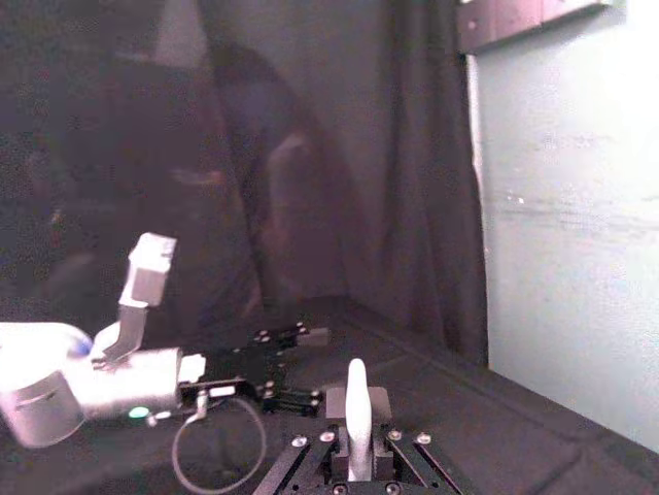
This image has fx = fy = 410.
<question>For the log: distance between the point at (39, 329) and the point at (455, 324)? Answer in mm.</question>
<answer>Approximately 796 mm</answer>
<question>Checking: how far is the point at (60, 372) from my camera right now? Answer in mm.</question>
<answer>Approximately 351 mm</answer>
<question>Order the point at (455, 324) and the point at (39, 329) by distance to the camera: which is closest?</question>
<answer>The point at (39, 329)</answer>
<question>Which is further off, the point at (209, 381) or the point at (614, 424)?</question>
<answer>The point at (614, 424)</answer>
